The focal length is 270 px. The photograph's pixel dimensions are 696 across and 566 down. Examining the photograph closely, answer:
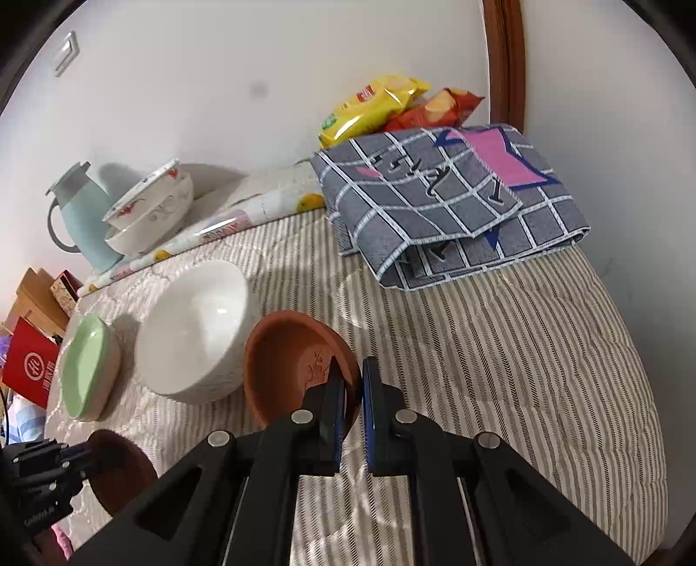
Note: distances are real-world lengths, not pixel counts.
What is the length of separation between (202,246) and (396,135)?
29.1 centimetres

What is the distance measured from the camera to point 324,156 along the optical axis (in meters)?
0.26

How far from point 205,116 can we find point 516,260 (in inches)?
20.46

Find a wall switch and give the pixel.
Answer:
[68, 52]

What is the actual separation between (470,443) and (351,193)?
20.4 centimetres

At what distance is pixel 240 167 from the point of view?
0.44 metres

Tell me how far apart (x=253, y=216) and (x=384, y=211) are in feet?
0.62

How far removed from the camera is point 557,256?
8.58 inches

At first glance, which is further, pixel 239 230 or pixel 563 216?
pixel 239 230

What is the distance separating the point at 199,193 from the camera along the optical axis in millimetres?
456

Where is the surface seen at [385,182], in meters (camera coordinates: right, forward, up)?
(0.030, 0.241, 0.110)

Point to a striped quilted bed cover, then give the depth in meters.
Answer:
(500,362), 0.173 meters

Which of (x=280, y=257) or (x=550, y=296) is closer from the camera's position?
(x=550, y=296)

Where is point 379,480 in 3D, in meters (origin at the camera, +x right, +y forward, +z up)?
(0.016, 0.143, -0.118)

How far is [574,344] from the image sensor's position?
164mm

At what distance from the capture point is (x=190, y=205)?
14.61 inches

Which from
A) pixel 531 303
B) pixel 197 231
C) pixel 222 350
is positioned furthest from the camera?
pixel 197 231

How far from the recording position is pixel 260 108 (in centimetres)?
35.6

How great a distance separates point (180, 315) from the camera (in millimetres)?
212
